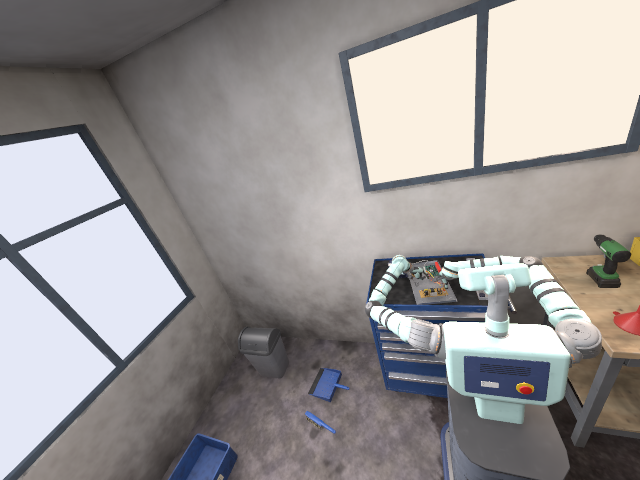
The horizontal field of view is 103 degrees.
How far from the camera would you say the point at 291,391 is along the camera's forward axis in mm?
2164

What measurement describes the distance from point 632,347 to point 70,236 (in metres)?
2.808

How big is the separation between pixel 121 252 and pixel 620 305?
282.7 centimetres

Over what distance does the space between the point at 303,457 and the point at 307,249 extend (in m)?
1.436

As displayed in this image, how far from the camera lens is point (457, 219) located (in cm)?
155.3

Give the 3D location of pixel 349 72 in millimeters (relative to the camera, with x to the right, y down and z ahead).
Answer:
(150, -850, 1288)

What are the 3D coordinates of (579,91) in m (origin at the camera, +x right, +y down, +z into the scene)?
(1.131, -0.647, 1.105)

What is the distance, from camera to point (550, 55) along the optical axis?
107.3cm

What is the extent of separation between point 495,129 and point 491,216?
49.0 centimetres

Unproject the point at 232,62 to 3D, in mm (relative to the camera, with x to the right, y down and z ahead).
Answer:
(-498, -1010, 1444)

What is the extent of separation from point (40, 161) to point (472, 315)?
2480mm

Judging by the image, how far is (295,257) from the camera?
81.95 inches

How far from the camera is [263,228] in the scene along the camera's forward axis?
2016mm

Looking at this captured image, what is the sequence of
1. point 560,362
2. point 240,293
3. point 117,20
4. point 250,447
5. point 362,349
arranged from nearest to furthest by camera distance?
1. point 560,362
2. point 117,20
3. point 250,447
4. point 362,349
5. point 240,293

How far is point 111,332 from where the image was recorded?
167.7 cm

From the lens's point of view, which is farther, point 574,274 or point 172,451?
point 172,451

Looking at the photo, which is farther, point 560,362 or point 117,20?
point 117,20

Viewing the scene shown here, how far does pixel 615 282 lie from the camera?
3.998ft

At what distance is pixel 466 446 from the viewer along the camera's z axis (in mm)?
873

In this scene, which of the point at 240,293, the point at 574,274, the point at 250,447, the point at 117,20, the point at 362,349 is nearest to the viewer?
the point at 117,20

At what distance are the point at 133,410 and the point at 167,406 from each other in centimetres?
26.6

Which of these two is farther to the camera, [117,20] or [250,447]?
[250,447]

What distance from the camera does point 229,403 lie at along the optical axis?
2.217m
